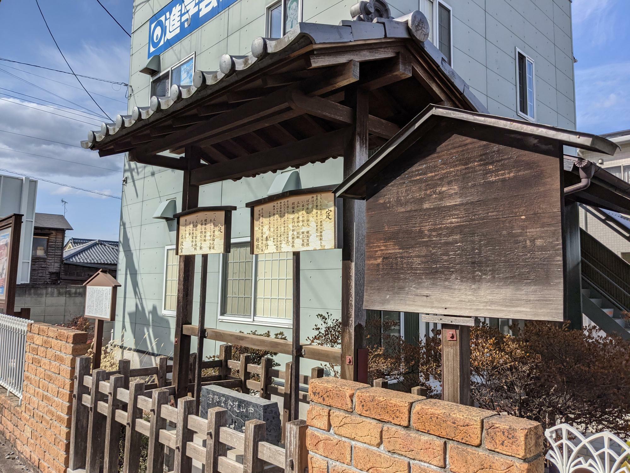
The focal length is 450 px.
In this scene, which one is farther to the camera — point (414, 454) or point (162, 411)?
point (162, 411)

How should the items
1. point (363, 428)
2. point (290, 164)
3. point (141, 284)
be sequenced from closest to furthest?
point (363, 428), point (290, 164), point (141, 284)

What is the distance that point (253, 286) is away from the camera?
27.6 feet

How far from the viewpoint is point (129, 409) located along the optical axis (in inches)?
155

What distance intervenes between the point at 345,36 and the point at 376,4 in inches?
29.8

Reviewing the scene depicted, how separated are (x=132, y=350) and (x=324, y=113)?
9656 millimetres

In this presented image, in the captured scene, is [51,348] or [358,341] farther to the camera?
[51,348]

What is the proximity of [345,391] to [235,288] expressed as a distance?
6.76 meters

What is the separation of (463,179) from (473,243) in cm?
32

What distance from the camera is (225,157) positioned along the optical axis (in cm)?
560

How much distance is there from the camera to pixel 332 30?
2.75 meters

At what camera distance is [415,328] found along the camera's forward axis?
22.9ft

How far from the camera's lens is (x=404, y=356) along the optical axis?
222 inches

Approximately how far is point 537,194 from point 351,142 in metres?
1.78

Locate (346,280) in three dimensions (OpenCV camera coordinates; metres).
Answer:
(0.23, 0.33, 3.31)

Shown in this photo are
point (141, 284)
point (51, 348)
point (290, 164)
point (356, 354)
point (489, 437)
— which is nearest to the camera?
point (489, 437)

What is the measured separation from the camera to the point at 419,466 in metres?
2.04

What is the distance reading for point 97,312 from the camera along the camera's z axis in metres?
5.12

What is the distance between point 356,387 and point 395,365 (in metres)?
3.44

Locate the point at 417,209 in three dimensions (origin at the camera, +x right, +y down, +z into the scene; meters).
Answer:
(0.54, -0.14, 2.38)

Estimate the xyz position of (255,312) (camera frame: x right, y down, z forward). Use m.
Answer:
(-1.11, 1.41, 8.37)

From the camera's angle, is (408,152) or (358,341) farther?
(358,341)

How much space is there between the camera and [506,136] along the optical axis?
2053mm
